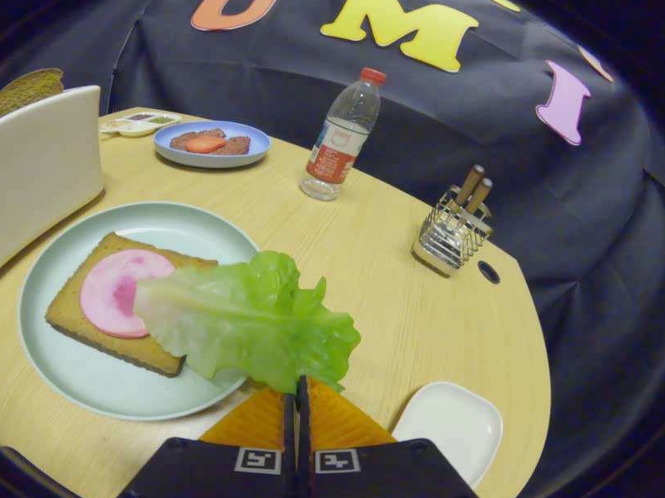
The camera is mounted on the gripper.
The surface at (x=478, y=361) and the surface at (x=106, y=367) differ in depth, and the closer of them is the surface at (x=106, y=367).
Between the surface at (x=312, y=388) and the surface at (x=290, y=75), the object deeper in the scene is the surface at (x=290, y=75).
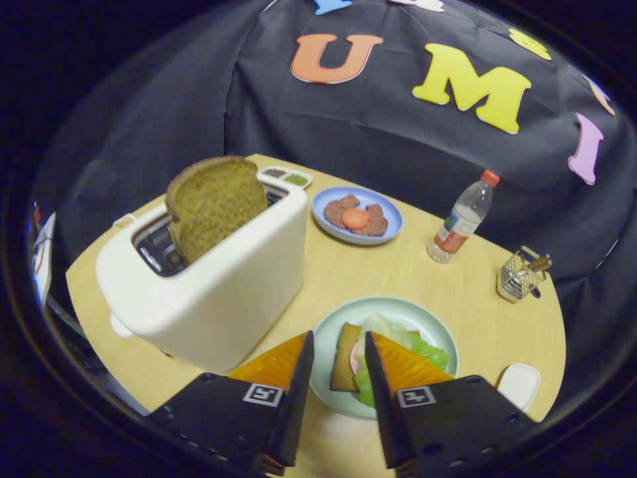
The bottle at (x=463, y=217) and the green plate at (x=432, y=318) differ in depth, and the closer of them is the green plate.
Between the greens at (x=425, y=349) and the brown slice at (x=215, y=202), the object deeper in the scene is the greens.
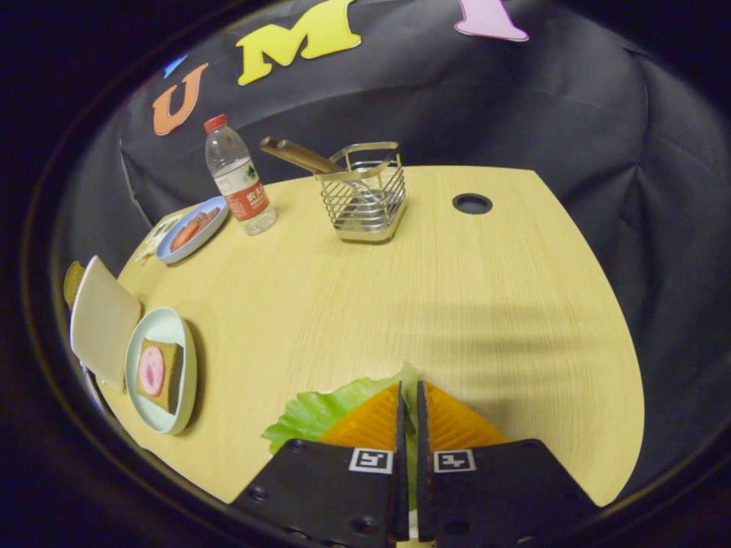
The table at (x=455, y=304) and the surface at (x=470, y=131) differ in depth, and the closer of them is the table at (x=455, y=304).
Between the surface at (x=536, y=167) and the leafy greens at (x=323, y=411), the object deeper in the scene is the surface at (x=536, y=167).
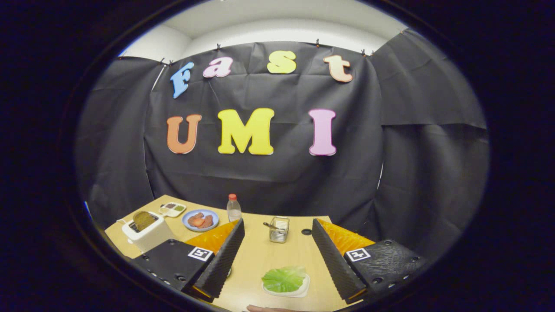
The wooden table at (x=259, y=255) and the blue plate at (x=200, y=220) differ in depth, and the closer of them is the wooden table.
Between the surface at (x=239, y=172) and the small bottle at (x=233, y=208), the object deeper in the scene is the surface at (x=239, y=172).
